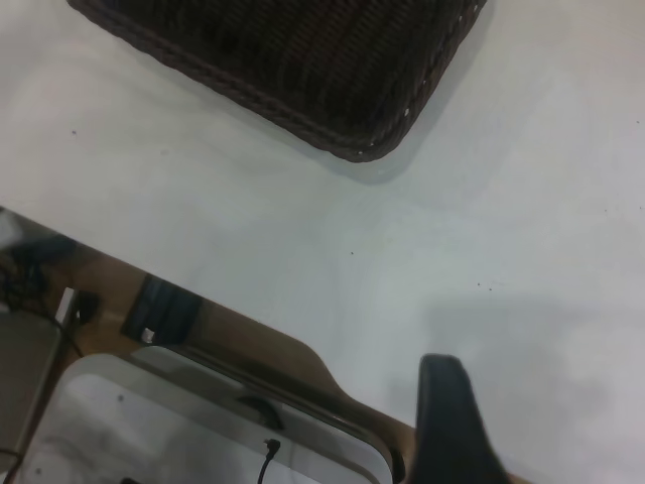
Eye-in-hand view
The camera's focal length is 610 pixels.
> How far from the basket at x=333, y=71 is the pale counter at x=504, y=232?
About 19.4 centimeters.
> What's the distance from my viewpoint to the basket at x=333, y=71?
About 50.9 centimeters.
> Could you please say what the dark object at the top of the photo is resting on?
It is resting on a pale, flat surface that looks like a tabletop.
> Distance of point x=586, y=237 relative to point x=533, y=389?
About 12.8 centimeters.
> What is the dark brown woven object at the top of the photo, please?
It appears to be a basket.
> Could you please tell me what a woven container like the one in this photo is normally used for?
It is normally used for holding or carrying things.
